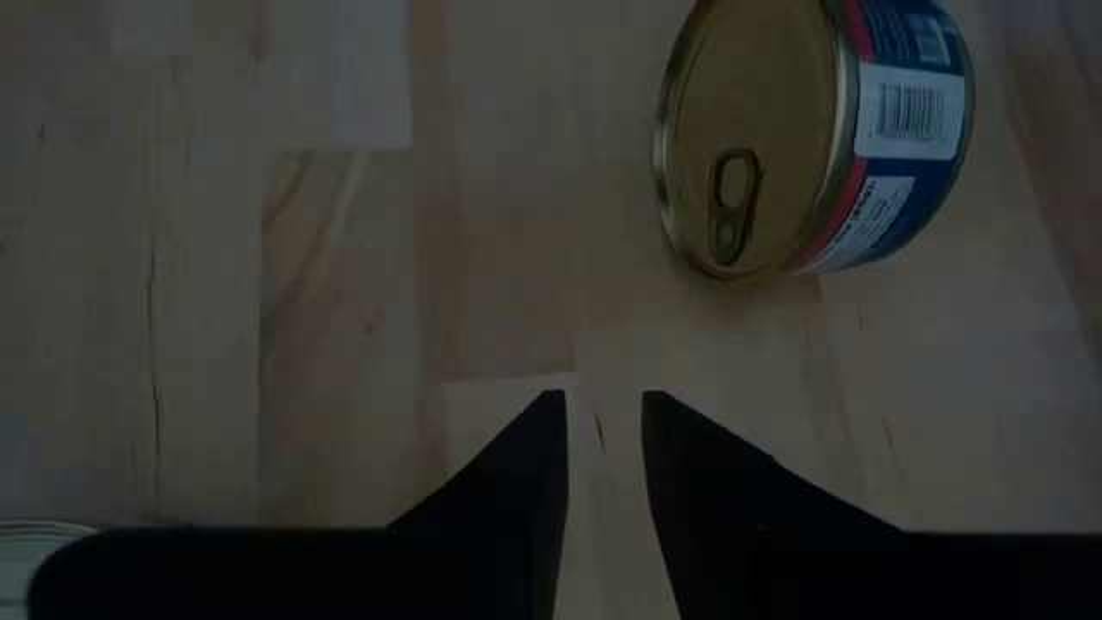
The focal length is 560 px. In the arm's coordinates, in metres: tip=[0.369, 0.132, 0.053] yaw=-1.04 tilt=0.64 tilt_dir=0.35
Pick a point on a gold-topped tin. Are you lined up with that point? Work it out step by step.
Gold-topped tin: pixel (810, 138)
Where the gripper would land if it went straight down: (560, 429)
Error right in the image ≈ 0.052 m
Error up in the image ≈ 0.066 m
Image right, in the arm's axes = (cos(yaw), sin(yaw)) = (cos(-1.04), sin(-1.04)) = (0.506, -0.862)
Image up, in the arm's axes = (-sin(yaw), cos(yaw)) = (0.862, 0.506)
Move = error right * image right + error up * image up = 0.052 * (0.506, -0.862) + 0.066 * (0.862, 0.506) = (0.083, -0.011) m
Target = tip + move = (0.369, 0.132) + (0.083, -0.011) = (0.452, 0.121) m
Distance to move = sqrt(0.083^2 + (-0.011)^2) = 0.084 m
Lined up (within 0.02 m)? 0.084 >= 0.02, so no
